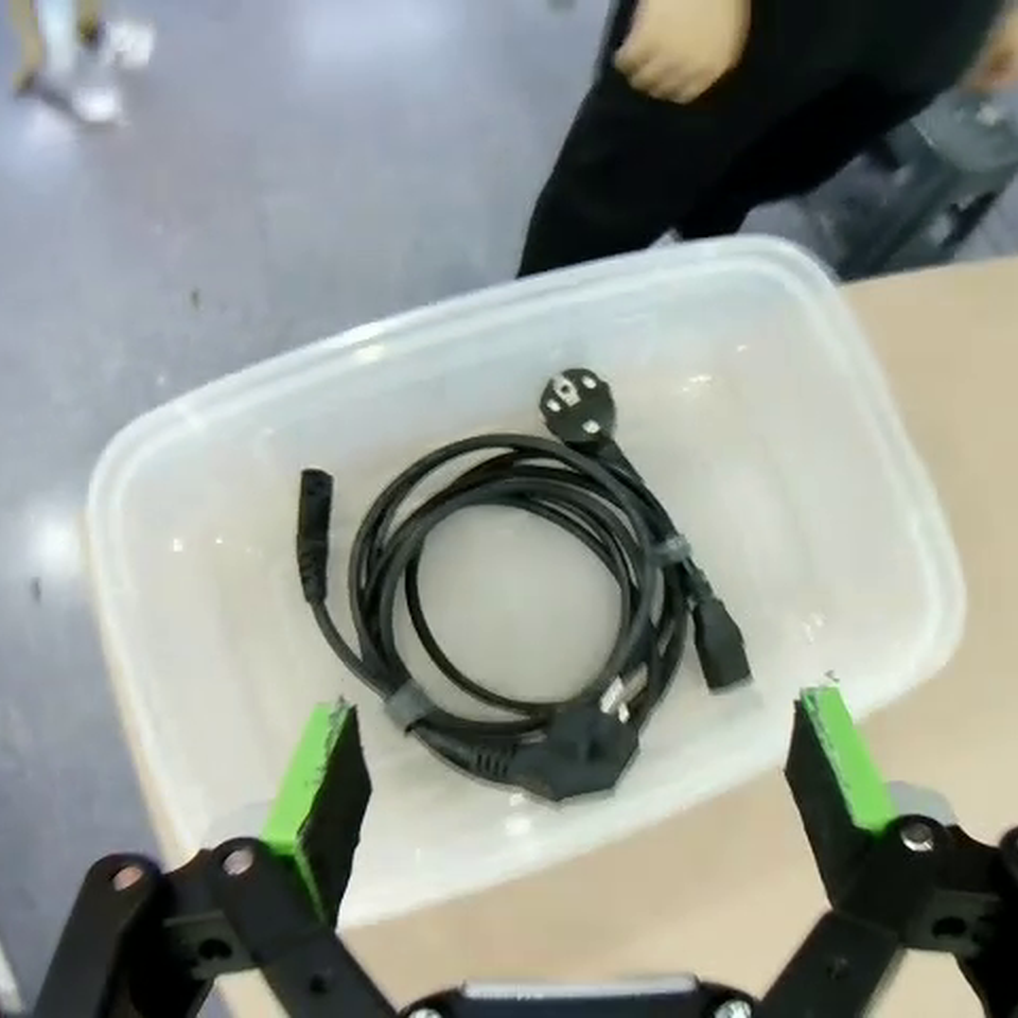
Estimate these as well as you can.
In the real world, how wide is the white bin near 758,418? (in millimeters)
217mm

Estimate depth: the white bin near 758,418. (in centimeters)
40.1cm

